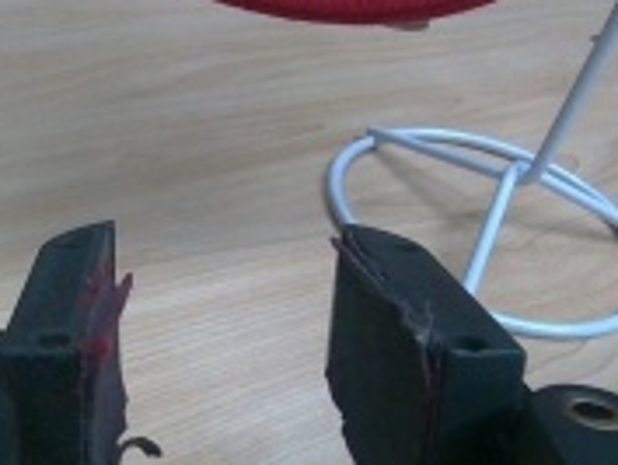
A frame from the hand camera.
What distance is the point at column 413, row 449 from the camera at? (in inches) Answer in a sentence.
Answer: The point at column 413, row 449 lies at roughly 3.2 inches from the camera.
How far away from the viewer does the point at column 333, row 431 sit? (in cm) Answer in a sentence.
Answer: Measured from the camera, the point at column 333, row 431 is 23.1 centimeters away.
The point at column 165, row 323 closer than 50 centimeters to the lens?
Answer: Yes
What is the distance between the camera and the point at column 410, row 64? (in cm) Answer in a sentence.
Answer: The estimated depth of the point at column 410, row 64 from the camera is 46.5 centimeters.
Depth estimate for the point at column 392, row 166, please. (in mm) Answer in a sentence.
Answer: In this image, the depth of the point at column 392, row 166 is roughly 365 millimeters.
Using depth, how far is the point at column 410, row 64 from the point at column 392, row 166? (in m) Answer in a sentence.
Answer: As the crow flies, the point at column 410, row 64 to the point at column 392, row 166 is 0.122 meters.
